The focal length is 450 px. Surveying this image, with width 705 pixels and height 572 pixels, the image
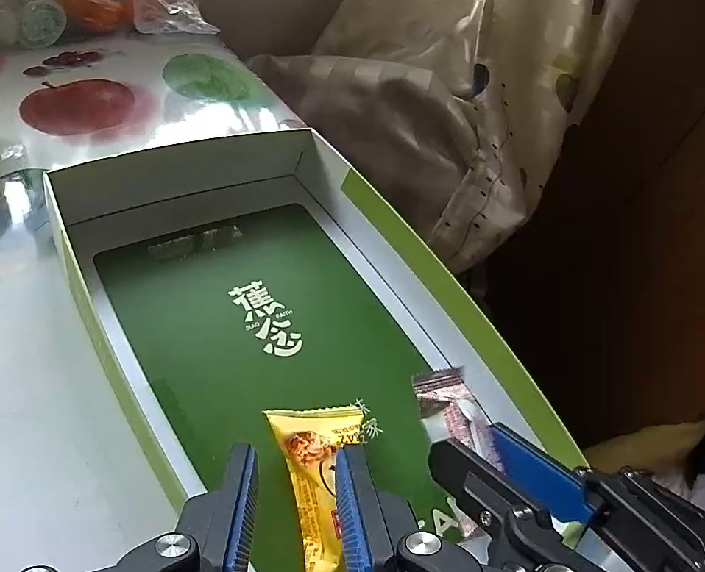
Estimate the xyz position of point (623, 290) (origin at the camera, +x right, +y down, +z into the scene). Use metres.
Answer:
(0.500, -0.007, 0.726)

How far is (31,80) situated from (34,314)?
0.23 m

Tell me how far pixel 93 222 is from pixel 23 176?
67 millimetres

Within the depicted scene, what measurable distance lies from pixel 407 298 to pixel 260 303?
76 mm

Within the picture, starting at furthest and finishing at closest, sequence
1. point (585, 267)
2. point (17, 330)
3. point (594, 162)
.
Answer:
point (585, 267) > point (594, 162) > point (17, 330)

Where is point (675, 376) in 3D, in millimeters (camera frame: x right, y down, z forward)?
(606, 139, 670)

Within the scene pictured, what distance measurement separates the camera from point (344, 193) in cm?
24.1

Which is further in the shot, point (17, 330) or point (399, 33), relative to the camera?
point (399, 33)

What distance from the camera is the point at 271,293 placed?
0.670 ft

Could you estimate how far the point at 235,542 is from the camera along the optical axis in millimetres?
73

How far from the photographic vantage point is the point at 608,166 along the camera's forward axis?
638 mm

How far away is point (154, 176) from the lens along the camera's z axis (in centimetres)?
19.5

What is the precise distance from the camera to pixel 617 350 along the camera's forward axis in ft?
2.48

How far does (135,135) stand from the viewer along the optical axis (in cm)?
24.7

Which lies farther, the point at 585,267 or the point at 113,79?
the point at 585,267

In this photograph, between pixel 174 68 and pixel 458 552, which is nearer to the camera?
pixel 458 552

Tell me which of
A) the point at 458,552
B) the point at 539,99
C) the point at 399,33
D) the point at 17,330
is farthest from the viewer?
the point at 399,33

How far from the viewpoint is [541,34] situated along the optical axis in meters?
0.47

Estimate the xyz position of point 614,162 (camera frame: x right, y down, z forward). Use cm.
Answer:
(42.9, -21.1, 63.3)

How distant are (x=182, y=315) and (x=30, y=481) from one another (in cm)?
9.2

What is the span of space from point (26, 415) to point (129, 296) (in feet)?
0.22

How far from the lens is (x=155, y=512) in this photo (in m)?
0.13

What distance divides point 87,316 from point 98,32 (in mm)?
329
